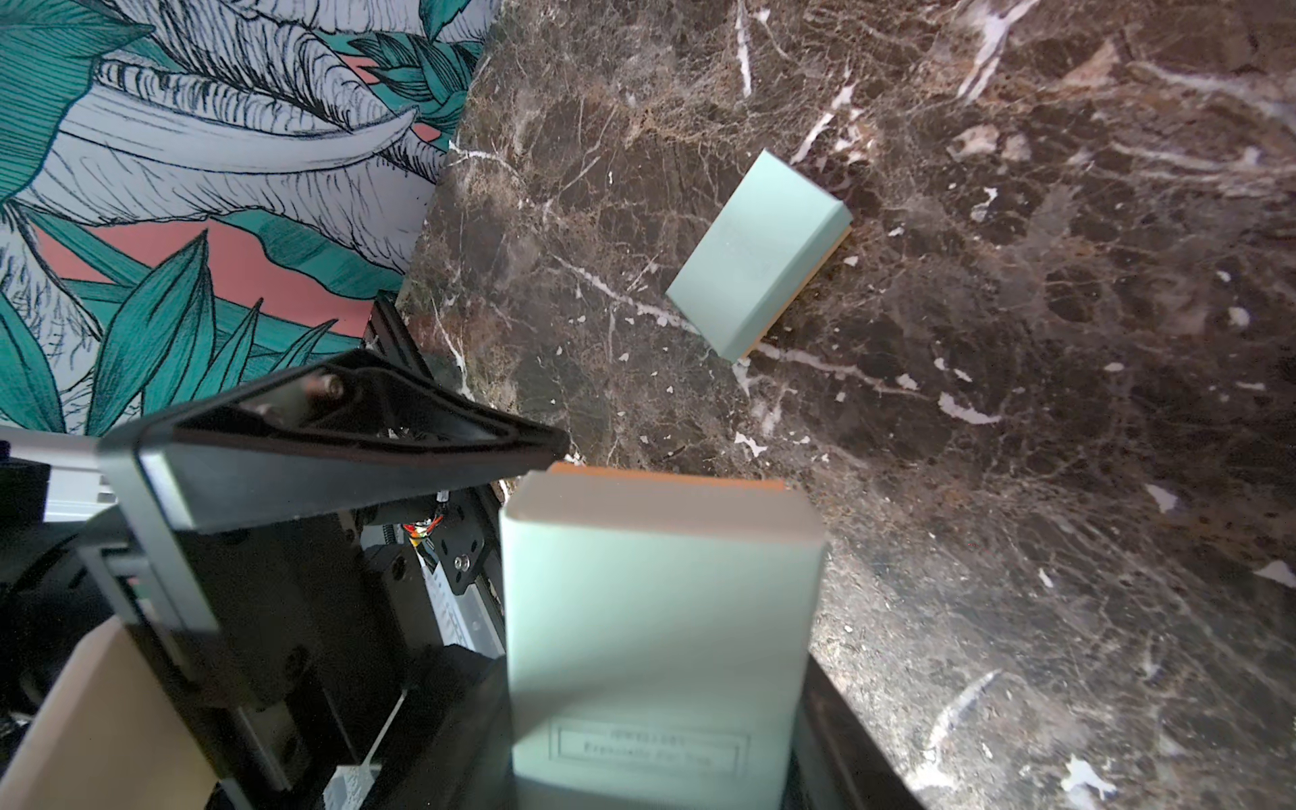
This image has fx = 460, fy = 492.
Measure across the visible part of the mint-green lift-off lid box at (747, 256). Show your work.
True size ~ 5.5 cm
Edges: (708, 229), (798, 291)
Size in pixels = sqrt((798 - 708)**2 + (291 - 229)**2) = 109 px
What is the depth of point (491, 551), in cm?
38.8
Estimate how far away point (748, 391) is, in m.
0.243
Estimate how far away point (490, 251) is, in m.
0.432
